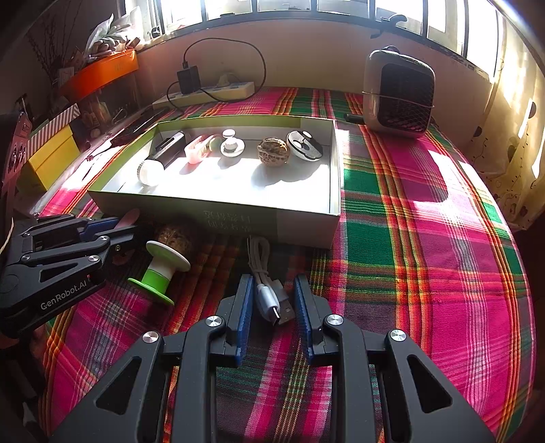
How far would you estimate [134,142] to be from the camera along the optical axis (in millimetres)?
211

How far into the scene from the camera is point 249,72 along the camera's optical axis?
430 mm

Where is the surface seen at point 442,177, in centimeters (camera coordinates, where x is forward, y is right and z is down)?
(20.0, 22.5, -6.7)

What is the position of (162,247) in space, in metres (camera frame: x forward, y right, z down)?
(0.114, -0.065, 0.012)

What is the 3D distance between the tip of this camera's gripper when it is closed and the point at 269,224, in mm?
39

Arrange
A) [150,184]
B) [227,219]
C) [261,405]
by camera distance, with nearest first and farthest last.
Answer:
[261,405] < [227,219] < [150,184]

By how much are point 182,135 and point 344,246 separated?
0.230 meters

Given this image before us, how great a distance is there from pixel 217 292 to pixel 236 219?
49 millimetres

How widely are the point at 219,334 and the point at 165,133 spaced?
0.941ft

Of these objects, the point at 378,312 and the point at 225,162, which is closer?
the point at 378,312

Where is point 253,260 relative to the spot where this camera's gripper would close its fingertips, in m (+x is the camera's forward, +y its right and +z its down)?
(0.005, -0.012, -0.016)

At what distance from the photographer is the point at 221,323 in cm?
7.7

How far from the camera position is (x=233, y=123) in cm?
23.0

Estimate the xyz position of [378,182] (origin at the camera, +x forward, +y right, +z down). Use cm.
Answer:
(18.9, 10.9, -4.7)

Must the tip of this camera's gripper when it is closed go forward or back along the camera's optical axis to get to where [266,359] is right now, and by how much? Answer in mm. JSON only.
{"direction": "back", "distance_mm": 28}

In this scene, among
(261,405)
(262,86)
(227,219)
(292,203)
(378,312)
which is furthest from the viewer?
(262,86)

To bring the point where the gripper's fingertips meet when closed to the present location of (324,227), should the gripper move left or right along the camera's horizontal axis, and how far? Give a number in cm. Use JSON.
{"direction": "right", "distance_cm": 3.2}

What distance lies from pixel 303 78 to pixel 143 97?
1.638 ft

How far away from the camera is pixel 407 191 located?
0.181m

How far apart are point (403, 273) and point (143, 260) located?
0.199 m

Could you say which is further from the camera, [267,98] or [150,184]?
[267,98]

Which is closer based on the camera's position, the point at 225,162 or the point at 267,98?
the point at 225,162

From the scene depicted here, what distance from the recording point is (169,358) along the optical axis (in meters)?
0.062

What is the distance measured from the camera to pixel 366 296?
12.0cm

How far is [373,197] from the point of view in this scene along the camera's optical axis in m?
0.175

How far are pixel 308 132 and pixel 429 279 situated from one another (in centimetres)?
19.4

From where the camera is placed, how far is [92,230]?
0.120 metres
